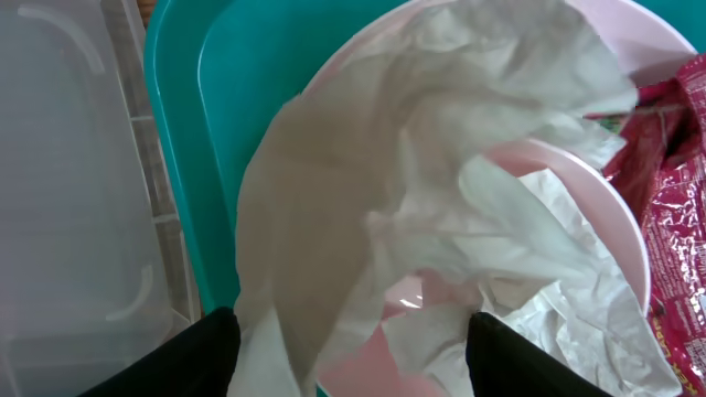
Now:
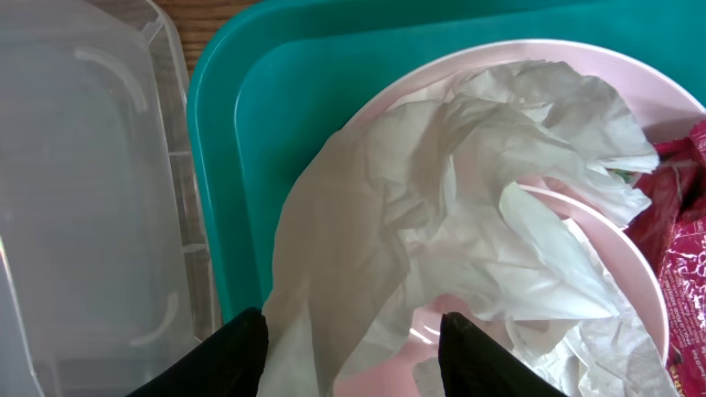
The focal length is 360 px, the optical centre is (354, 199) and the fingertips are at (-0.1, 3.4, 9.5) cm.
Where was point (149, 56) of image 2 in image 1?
[102, 15]
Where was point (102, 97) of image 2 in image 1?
[54, 59]
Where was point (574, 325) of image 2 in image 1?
[552, 282]
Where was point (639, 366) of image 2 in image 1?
[618, 316]
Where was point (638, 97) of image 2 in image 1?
[622, 38]
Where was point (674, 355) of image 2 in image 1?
[657, 307]
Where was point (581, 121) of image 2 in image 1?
[548, 59]
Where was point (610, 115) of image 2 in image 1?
[579, 47]
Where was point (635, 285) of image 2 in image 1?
[617, 235]
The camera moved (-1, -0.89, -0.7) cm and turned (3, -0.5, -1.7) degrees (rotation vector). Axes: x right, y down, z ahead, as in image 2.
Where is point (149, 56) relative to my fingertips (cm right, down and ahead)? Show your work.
Match in image 1: (102, 15)
Lens distortion: small
Without the rotation = (102, 15) rotated by (-3, 0.5, 1.7) degrees = (118, 32)
Disparity in x = 118 - 149 = -31 px
Pixels from centre = 118 - 354 = -236 px
Depth = (focal length · move right - pixels from centre · move ahead) / disparity = (360 · (-1) - (-236) · (-0.7)) / (-31) = (-360 - 165.2) / (-31) = -525.2 / (-31) = 16.9 cm
Right of the camera = (x - centre x) · depth / focal length = (149 - 354) · 16.9 / 360 = -9.6 cm
Down from the camera = (y - centre y) · depth / focal length = (56 - 199) · 16.9 / 360 = -6.7 cm
From the fingertips = (right, down, depth) - fingertips = (-9.6, -6.7, 16.9) - (-0.1, 3.4, 9.5) = (-9.5, -10.1, 7.4) cm
If I closed now, would that point be between the fingertips? no
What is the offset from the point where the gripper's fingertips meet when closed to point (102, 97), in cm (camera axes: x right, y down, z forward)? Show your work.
Match in image 1: (54, 59)
Lens distortion: small
Without the rotation = (54, 59) rotated by (-3, 0.5, 1.7) degrees = (69, 73)
Disparity in x = 69 - 102 = -33 px
Pixels from centre = 69 - 354 = -285 px
Depth = (focal length · move right - pixels from centre · move ahead) / disparity = (360 · (-1) - (-285) · (-0.7)) / (-33) = (-360 - 199.5) / (-33) = -559.5 / (-33) = 17.0 cm
Right of the camera ≈ -12.1 cm
Down from the camera ≈ -4.9 cm
From the fingertips = (right, down, depth) - fingertips = (-12.1, -4.9, 17.0) - (-0.1, 3.4, 9.5) = (-12.0, -8.3, 7.5) cm
If I closed now, would that point be between the fingertips? no
